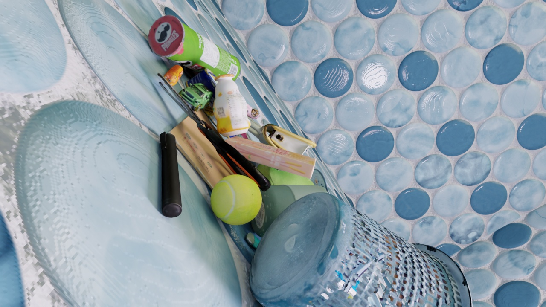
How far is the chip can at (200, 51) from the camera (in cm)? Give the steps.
Edge pixels: (152, 25), (235, 80)
True size across the line of sight ≈ 19.7 cm
Size in pixels = √((235 − 152)² + (80 − 25)²) = 100 px
Focal length ≈ 390 px
Depth = focal length × true size ÷ size in pixels = 390 × 19.7 ÷ 100 = 76.8 cm
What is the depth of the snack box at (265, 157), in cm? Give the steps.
Edge pixels: (225, 141), (314, 168)
True size across the line of sight ≈ 16.2 cm
Size in pixels = √((314 − 225)² + (168 − 141)²) = 93 px
Depth = focal length × true size ÷ size in pixels = 390 × 16.2 ÷ 93 = 67.9 cm
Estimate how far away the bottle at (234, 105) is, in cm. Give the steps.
Edge pixels: (224, 74), (236, 135)
True size across the line of sight ≈ 11.2 cm
Size in pixels = √((236 − 224)² + (135 − 74)²) = 62 px
Depth = focal length × true size ÷ size in pixels = 390 × 11.2 ÷ 62 = 70.5 cm
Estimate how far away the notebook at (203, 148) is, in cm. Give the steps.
Edge pixels: (178, 123), (220, 179)
True size across the line of sight ≈ 11.2 cm
Size in pixels = √((220 − 178)² + (179 − 123)²) = 70 px
Depth = focal length × true size ÷ size in pixels = 390 × 11.2 ÷ 70 = 62.4 cm
